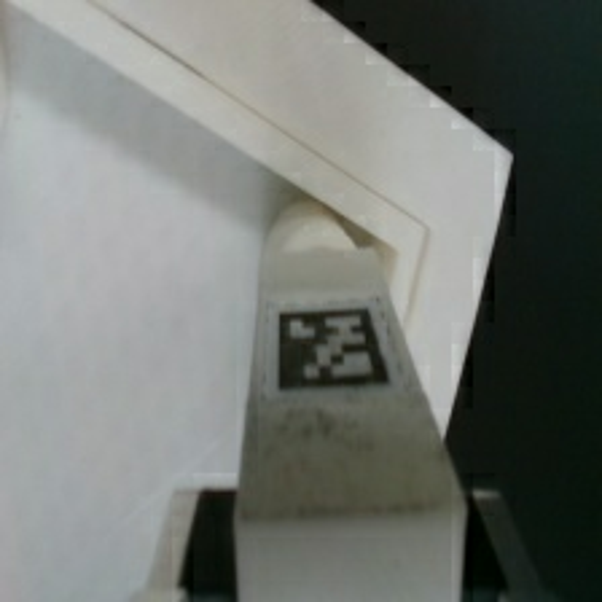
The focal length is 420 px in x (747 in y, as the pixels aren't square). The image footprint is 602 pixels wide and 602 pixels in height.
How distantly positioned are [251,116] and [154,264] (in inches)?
1.97

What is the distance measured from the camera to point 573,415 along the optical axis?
0.18 m

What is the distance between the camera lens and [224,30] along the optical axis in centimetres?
11.2

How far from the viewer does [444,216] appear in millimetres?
130

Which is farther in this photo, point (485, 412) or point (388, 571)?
point (485, 412)

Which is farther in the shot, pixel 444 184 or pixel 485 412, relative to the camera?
pixel 485 412

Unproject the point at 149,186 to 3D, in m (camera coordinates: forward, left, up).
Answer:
(0.140, 0.051, 0.020)

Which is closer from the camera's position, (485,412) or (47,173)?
(47,173)

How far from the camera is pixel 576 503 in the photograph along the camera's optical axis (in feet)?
0.61

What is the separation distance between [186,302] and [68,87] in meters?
0.05

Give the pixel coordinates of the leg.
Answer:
(337, 377)

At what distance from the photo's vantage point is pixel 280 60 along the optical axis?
0.380ft

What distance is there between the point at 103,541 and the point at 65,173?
2.95 inches

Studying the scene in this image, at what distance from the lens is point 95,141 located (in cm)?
13.5

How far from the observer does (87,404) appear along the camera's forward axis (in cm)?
14.7

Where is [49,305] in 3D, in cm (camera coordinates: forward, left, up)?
(14.0, 8.4, -0.2)

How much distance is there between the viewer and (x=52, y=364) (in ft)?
0.47

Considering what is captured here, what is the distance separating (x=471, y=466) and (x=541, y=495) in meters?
0.04
